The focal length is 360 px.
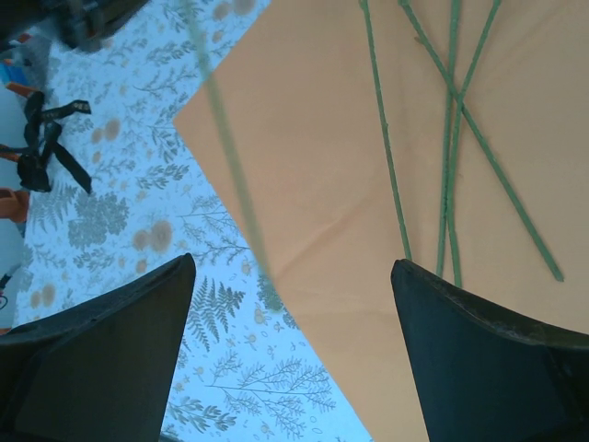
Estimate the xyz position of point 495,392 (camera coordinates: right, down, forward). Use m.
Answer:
(0.041, 0.035, 0.073)

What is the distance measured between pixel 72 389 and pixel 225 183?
404 mm

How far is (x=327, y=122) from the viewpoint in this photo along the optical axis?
406mm

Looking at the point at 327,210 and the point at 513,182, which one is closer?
the point at 513,182

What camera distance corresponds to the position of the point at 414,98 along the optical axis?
0.36m

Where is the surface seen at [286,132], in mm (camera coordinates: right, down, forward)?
(-12, -104, 430)

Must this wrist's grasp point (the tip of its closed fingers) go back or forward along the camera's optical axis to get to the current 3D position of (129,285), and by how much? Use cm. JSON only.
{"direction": "back", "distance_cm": 4.0}

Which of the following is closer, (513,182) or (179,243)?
(513,182)

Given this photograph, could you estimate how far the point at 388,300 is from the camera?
35.0cm

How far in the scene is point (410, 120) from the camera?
362 mm

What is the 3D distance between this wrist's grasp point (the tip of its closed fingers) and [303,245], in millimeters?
252

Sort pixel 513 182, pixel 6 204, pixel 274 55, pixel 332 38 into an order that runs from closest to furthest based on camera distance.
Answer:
pixel 513 182, pixel 332 38, pixel 274 55, pixel 6 204

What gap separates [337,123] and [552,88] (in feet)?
0.65

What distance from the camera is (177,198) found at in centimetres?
50.2

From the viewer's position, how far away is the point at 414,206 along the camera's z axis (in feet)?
1.15

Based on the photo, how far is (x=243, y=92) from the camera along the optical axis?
468 mm

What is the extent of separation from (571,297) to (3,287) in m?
0.89

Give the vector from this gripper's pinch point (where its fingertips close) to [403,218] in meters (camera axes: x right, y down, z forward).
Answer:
(0.106, -0.020, 0.204)

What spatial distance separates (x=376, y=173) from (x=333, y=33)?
17.7 centimetres

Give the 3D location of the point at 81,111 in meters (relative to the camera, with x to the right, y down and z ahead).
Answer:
(-0.385, -0.193, 0.642)

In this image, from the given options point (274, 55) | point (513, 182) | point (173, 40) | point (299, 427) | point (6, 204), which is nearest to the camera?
point (513, 182)

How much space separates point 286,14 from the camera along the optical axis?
0.45 meters

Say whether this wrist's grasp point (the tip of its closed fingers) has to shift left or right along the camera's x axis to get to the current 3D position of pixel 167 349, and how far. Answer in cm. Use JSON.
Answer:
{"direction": "left", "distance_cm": 4.1}

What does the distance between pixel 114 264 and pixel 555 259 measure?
55.2 centimetres

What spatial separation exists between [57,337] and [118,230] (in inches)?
21.09

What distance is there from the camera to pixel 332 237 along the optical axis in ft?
1.27

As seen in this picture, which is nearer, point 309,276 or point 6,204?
point 309,276
